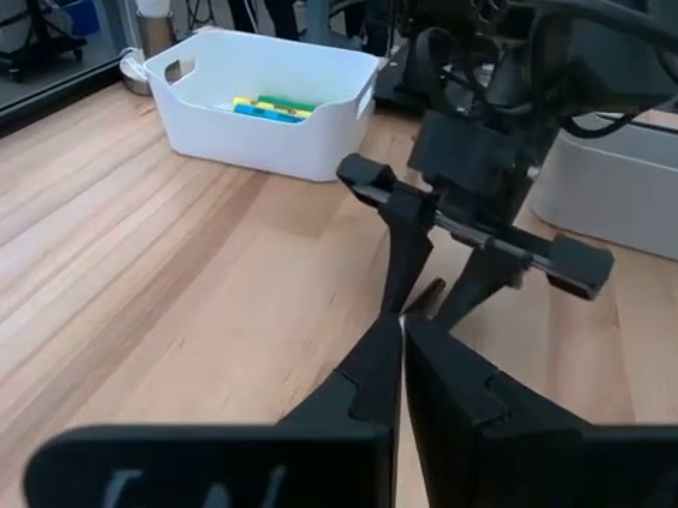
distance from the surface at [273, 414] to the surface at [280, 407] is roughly 6 millimeters
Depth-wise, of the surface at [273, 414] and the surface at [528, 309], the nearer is the surface at [273, 414].
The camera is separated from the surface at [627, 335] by 309 millimeters.
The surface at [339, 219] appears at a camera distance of 392 millimeters.
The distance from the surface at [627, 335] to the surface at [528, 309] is 69 millimeters.
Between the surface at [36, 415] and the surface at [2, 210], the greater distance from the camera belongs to the surface at [2, 210].
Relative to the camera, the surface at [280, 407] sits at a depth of 258 millimeters.
